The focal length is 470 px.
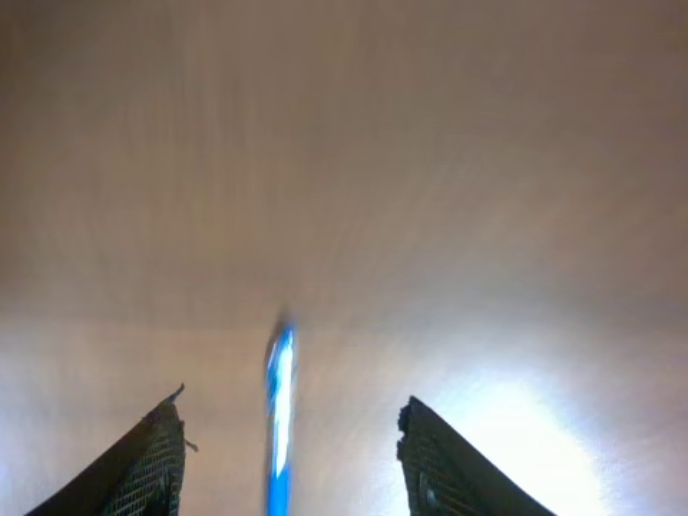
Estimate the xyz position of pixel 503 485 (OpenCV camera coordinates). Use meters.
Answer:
(0.021, 0.031, 0.065)

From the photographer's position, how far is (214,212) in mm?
270

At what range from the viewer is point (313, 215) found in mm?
275

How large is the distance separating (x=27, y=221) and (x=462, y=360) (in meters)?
0.277

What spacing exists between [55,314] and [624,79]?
1.193 ft

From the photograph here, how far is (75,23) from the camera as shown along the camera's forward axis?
0.829 feet

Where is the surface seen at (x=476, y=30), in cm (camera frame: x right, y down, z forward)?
(7.4, -12.9, 27.1)

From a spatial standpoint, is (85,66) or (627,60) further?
(627,60)

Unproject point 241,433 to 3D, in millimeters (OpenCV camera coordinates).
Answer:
(-64, 110, 285)

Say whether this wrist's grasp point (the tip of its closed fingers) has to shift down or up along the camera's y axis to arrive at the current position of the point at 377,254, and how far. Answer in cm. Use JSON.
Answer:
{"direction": "up", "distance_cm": 3.7}

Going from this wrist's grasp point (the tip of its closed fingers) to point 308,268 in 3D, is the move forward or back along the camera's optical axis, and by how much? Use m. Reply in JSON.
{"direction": "forward", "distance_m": 0.184}

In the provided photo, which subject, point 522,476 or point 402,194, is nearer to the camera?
point 402,194

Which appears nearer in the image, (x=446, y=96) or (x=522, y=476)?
(x=446, y=96)

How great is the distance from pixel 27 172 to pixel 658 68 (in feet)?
1.220

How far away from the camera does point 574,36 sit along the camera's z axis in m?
0.276

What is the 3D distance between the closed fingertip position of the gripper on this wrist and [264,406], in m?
0.202

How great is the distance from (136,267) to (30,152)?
0.305 ft

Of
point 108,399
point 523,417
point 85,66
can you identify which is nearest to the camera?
point 85,66

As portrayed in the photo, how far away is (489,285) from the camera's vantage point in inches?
11.33

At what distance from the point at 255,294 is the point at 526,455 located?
19.5 centimetres

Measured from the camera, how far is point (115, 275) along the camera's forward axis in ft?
0.883

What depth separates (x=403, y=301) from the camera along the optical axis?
0.285 m

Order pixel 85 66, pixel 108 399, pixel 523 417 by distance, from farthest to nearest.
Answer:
1. pixel 523 417
2. pixel 108 399
3. pixel 85 66

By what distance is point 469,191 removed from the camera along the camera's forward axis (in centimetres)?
28.1

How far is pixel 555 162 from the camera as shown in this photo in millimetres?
283

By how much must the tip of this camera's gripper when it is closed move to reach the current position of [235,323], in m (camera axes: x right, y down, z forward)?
(-0.056, 0.005, 0.183)

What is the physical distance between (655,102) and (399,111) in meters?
0.147
